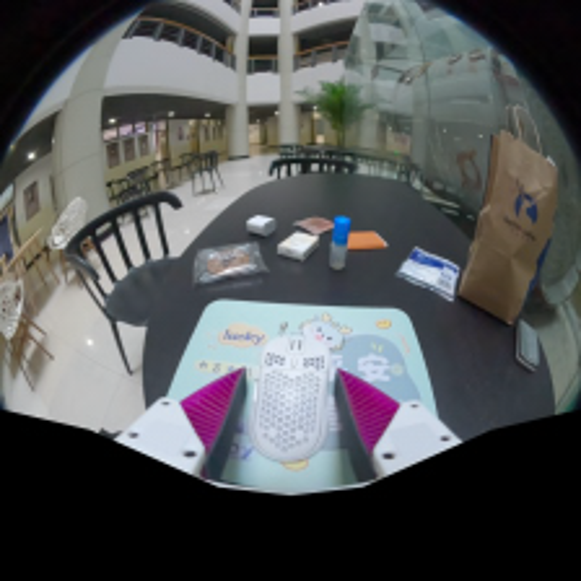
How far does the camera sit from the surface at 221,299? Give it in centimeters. About 30.0 centimeters
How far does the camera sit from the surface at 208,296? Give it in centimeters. About 30.5 centimeters
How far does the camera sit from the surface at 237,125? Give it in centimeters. About 583.8 centimeters
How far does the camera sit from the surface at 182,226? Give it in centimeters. About 259.3 centimeters
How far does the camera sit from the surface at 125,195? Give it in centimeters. About 340.6 centimeters
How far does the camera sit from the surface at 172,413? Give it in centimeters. About 8.7 centimeters
